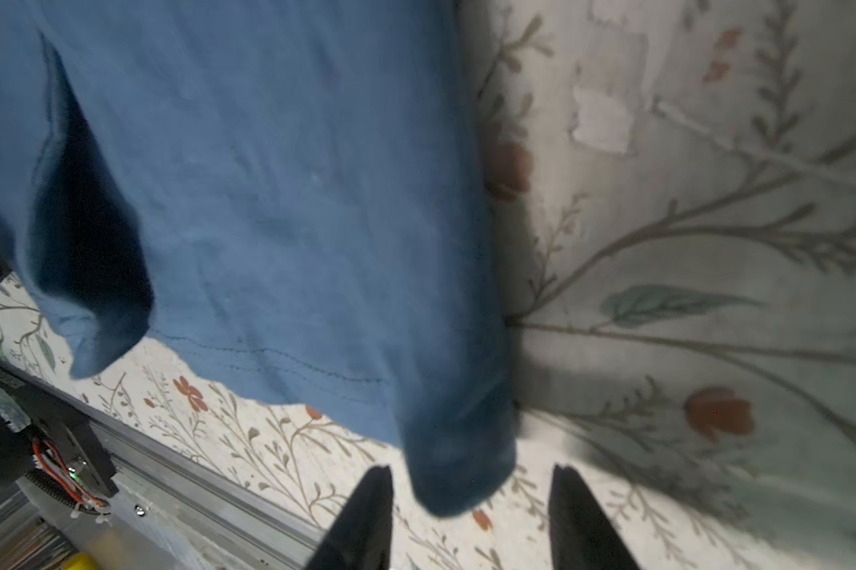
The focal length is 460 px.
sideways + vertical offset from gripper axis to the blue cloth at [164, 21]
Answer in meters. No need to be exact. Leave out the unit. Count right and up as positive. (-0.06, 0.08)
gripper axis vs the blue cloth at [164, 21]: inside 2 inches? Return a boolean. False
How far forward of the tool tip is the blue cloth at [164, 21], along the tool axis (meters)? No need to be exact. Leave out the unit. 0.03
